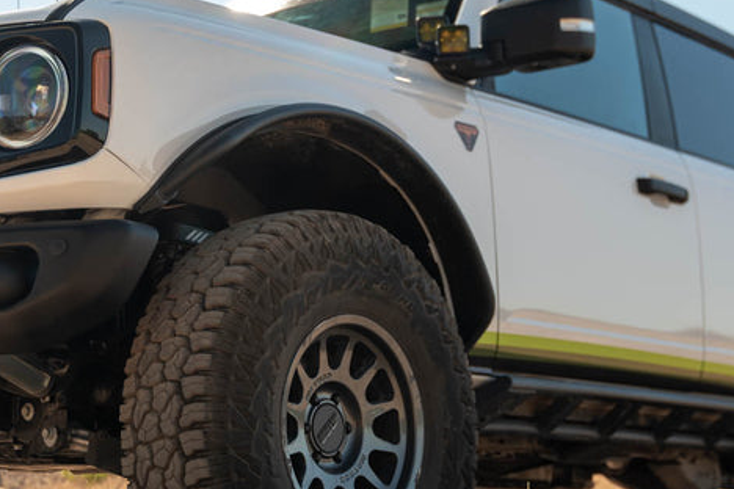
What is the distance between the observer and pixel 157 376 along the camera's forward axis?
10.0 ft

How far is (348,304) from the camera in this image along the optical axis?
342 cm

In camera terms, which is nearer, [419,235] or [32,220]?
[32,220]

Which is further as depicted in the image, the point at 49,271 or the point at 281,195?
the point at 281,195

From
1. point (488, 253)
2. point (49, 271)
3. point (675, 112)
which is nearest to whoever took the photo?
point (49, 271)

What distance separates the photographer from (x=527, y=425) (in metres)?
4.56

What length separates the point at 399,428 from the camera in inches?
141

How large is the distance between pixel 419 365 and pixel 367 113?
0.74 metres

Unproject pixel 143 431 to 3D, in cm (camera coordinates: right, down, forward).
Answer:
(-51, 43, 305)

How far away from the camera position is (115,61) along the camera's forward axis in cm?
317

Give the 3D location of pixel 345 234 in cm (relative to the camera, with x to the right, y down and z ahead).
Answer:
(-6, -3, 349)

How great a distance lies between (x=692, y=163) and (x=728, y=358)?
0.79 m

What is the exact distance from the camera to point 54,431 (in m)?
3.35

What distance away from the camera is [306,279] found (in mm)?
3293

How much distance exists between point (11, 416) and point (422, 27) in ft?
6.36

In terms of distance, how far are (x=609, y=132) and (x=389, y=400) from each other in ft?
5.90

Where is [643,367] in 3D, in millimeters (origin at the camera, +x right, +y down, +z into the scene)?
(1007, 449, 5007)

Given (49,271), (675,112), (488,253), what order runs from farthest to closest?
(675,112)
(488,253)
(49,271)

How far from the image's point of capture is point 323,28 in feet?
16.4

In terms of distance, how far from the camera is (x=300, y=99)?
11.8ft

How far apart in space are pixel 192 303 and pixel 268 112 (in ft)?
1.94

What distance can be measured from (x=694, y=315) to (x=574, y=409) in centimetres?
73

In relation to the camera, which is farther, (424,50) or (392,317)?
(424,50)
